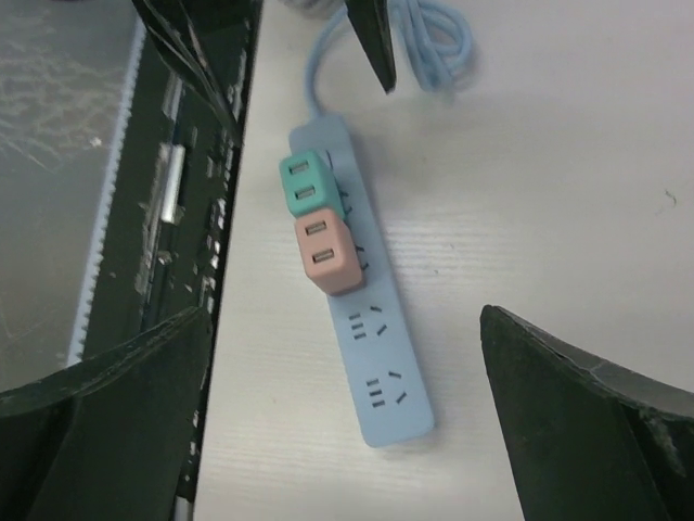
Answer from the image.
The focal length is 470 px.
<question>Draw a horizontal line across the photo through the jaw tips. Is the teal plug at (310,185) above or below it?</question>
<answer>Above.</answer>
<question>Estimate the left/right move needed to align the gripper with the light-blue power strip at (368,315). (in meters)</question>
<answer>0.014 meters to the right.</answer>
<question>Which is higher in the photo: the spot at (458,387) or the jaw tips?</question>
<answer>The jaw tips.</answer>
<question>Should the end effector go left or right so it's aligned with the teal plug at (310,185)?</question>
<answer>Left.</answer>
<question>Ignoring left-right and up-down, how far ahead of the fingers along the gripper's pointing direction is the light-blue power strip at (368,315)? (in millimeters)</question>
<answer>Approximately 78 millimeters.</answer>
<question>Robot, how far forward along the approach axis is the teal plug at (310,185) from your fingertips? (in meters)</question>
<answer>Approximately 0.129 meters.</answer>
